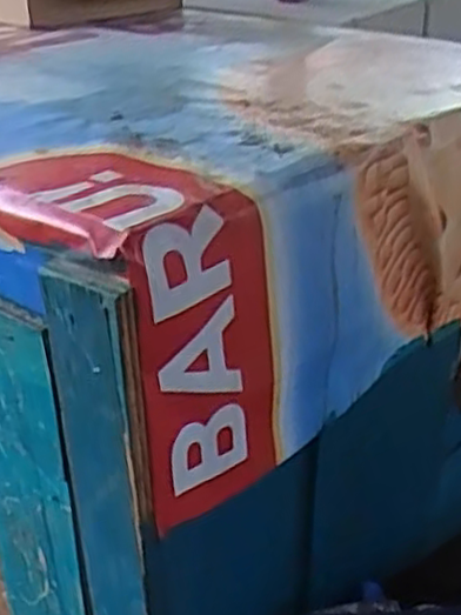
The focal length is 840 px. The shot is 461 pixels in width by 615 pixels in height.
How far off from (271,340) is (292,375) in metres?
0.04

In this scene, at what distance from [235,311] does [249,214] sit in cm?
6.0

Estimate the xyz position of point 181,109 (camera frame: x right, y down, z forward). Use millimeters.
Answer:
(-40, -155, 708)

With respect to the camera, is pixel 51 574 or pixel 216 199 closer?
pixel 216 199

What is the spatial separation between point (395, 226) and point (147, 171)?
0.669ft

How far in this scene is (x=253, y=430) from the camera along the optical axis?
0.59 m

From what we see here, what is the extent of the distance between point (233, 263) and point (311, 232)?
75 millimetres

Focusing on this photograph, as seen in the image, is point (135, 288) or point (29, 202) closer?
point (135, 288)

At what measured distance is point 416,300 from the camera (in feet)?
2.40

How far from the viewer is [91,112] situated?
69.9cm

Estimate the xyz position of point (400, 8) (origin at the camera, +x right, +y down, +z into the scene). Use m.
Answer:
(0.217, -0.376, 1.158)

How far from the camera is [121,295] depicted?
1.565ft

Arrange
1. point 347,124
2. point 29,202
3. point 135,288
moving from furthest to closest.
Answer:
point 347,124 > point 29,202 > point 135,288

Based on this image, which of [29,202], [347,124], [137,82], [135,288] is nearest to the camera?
[135,288]

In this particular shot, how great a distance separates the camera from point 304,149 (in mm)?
613

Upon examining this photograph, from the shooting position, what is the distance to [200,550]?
2.202ft

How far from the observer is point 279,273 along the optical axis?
571 mm

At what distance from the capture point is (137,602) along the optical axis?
0.58 meters

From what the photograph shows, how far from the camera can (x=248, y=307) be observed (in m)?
0.56

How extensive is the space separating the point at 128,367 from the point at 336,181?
0.20m

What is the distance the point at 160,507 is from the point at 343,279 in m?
0.21

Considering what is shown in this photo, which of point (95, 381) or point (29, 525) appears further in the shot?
point (29, 525)

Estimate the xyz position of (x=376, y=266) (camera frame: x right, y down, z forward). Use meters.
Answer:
(0.112, -0.030, 0.662)
